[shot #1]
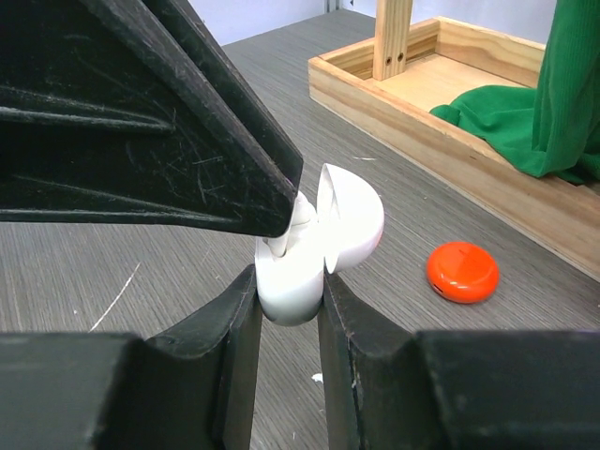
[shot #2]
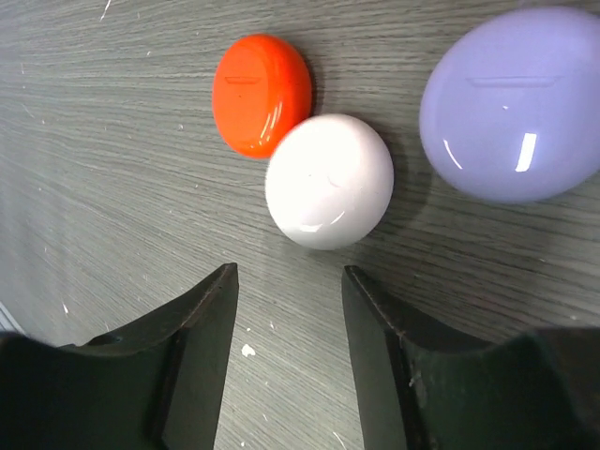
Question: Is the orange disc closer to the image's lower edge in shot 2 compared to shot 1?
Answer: No.

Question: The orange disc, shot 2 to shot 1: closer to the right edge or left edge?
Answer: Right edge.

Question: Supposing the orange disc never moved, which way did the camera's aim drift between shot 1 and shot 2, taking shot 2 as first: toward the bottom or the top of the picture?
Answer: The top.

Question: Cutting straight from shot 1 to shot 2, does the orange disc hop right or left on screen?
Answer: Left.

